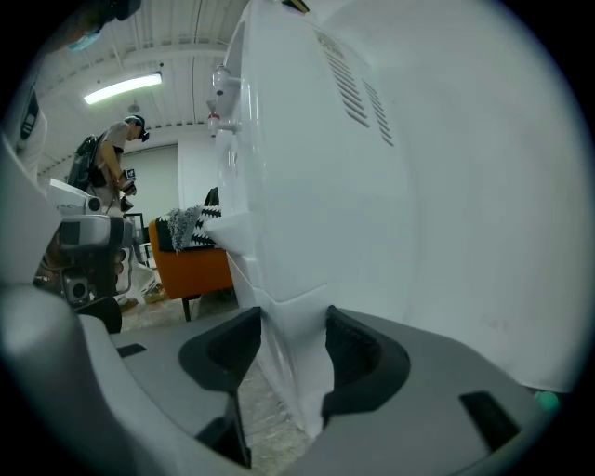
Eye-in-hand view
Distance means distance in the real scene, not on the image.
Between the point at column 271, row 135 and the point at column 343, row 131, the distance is 6.8 centimetres.
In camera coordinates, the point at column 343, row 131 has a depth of 10.0 centimetres.
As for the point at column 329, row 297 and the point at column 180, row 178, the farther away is the point at column 180, row 178.
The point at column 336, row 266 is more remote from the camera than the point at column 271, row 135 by 2.5 centimetres.
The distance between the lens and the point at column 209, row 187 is 253.1 centimetres.
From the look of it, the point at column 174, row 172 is 226.6 centimetres from the camera.
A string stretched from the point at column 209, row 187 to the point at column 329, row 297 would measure 323.7 centimetres.
